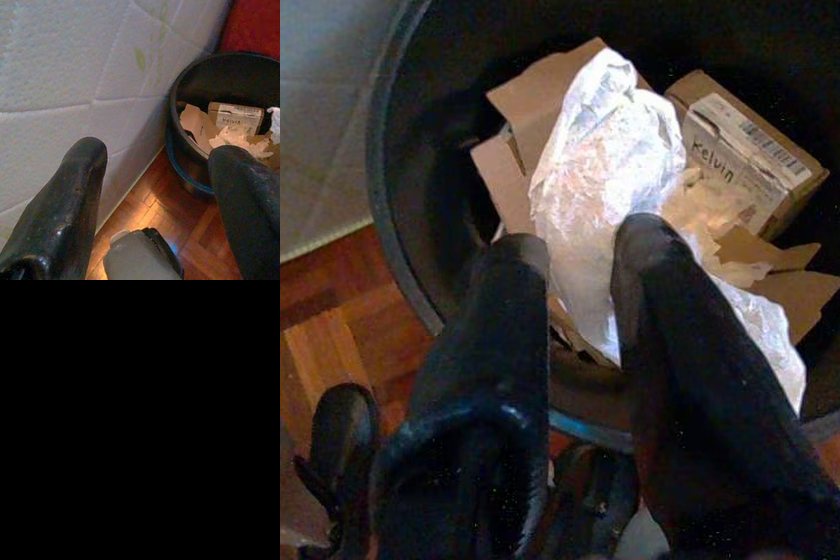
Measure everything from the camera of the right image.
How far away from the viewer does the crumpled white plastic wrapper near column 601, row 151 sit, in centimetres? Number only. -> 10.3
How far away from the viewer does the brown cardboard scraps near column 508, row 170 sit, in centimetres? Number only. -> 29.3
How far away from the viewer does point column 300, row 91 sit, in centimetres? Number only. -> 26.9
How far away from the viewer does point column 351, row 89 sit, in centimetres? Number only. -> 28.4
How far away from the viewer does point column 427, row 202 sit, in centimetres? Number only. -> 26.8
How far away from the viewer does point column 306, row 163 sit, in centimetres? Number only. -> 34.2
